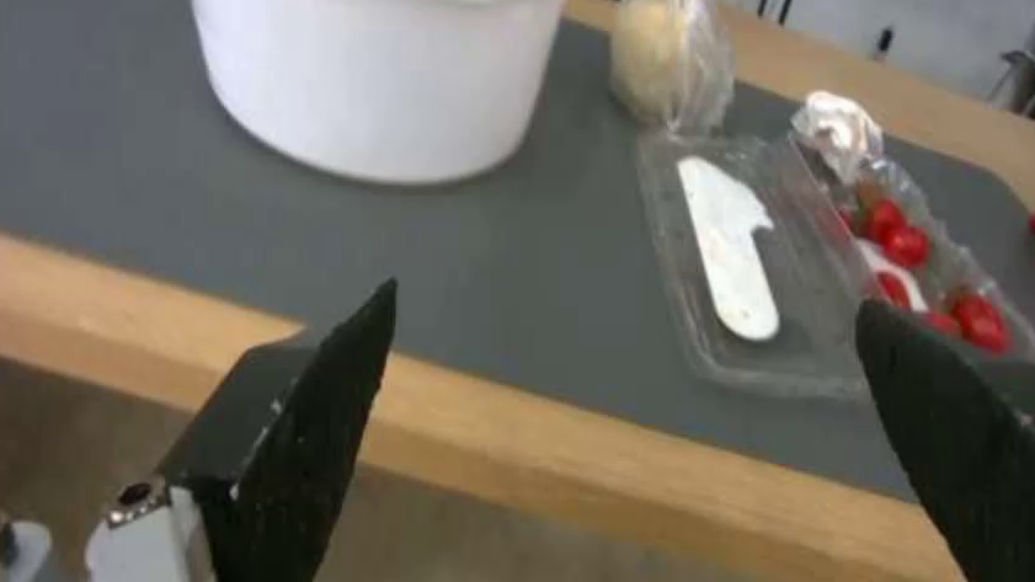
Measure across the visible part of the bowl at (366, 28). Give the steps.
True size ~ 17.2 cm
Edges: (196, 28), (558, 28)
Apparent size = 558 - 196 = 362 px
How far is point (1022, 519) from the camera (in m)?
0.08
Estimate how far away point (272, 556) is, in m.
0.08
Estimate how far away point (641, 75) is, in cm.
41.6
